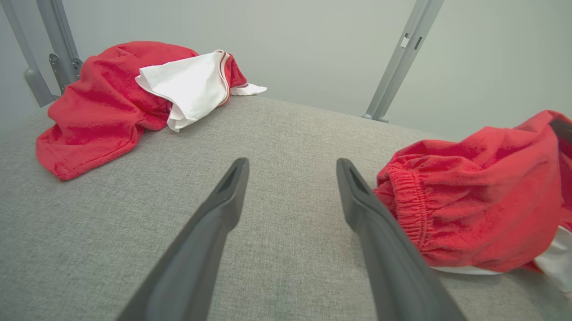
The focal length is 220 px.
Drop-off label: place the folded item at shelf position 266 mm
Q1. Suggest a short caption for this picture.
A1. Gripper facing crumpled red and white fabric

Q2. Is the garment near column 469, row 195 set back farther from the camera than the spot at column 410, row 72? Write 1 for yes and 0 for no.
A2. 0

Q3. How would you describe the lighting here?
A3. Bright, soft and fairly even

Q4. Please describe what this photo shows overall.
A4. Two crumpled piles of red and white fabric lie on a grey, textured surface, one at the left and one at the right. Two dark gripper fingers reach in from the bottom of the view. Behind the surface is a pale backdrop with grey metal posts.

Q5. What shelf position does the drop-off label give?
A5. 266 mm

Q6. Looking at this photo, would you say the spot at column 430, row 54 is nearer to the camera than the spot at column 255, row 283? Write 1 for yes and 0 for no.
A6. 0

